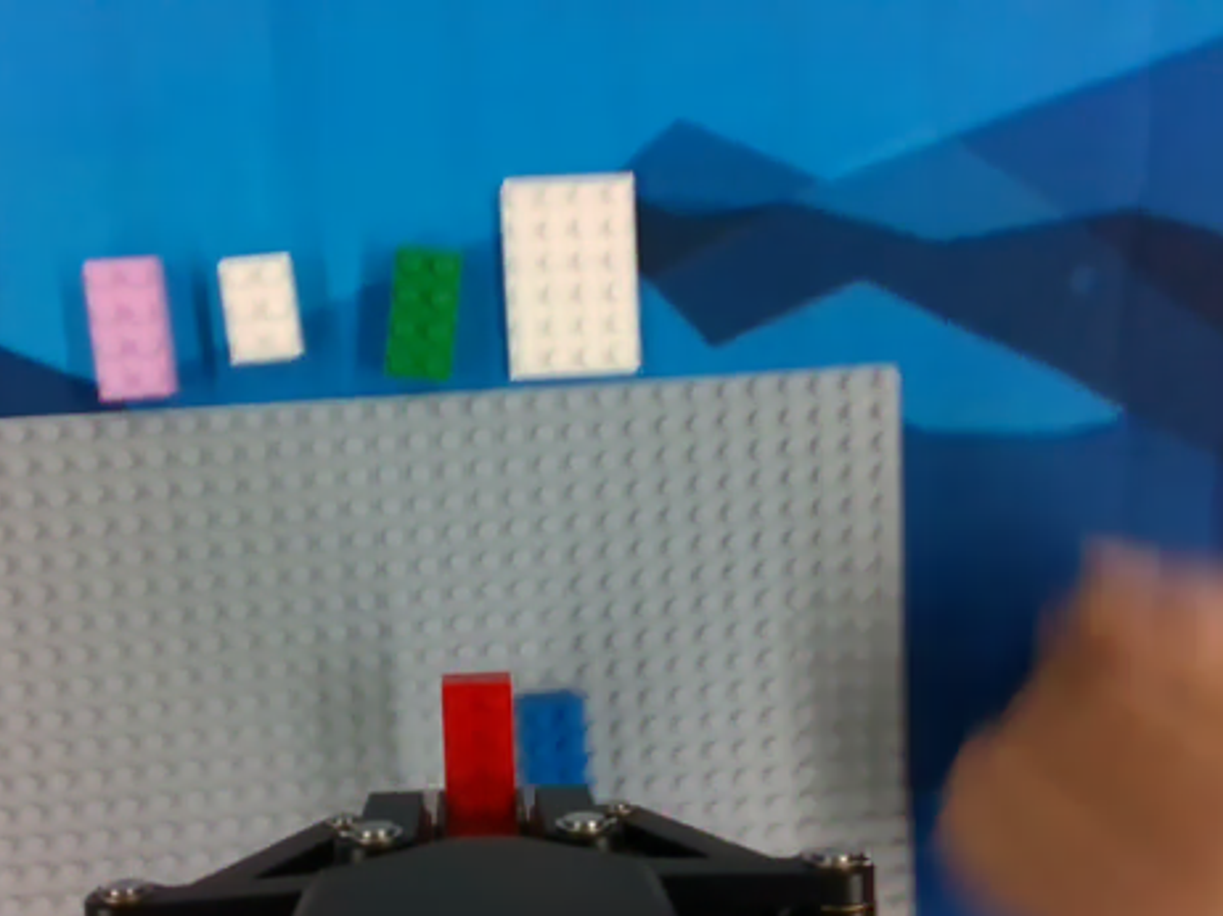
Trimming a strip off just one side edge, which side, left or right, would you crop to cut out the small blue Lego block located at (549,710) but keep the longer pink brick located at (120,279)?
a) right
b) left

a

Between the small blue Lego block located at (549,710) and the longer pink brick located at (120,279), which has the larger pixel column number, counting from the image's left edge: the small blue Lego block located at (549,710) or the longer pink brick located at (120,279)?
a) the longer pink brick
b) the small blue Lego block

b

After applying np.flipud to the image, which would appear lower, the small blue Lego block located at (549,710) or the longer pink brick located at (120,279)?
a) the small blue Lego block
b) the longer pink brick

b

